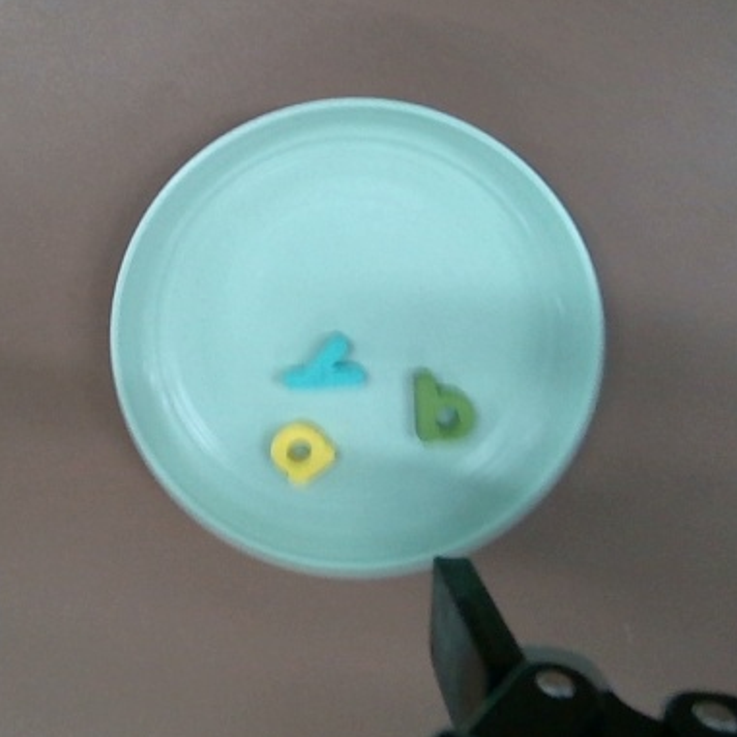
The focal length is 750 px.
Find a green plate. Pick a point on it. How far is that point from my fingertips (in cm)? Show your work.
Where the fingertips would meet: at (218, 573), depth ≈ 16.4 cm
Green plate: at (341, 221), depth ≈ 31.6 cm
Forward = object depth - fingertip depth = 31.6 - 16.4 = 15.2 cm
Right of the fingertips ≈ 4.2 cm
Down from the fingertips ≈ -9.3 cm
Total distance = sqrt(forward^2 + right^2 + down^2) = sqrt(15.2^2 + 4.2^2 + (-9.3)^2) = 18.3 cm
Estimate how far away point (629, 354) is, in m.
0.32
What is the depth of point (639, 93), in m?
0.30
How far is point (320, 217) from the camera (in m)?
0.32
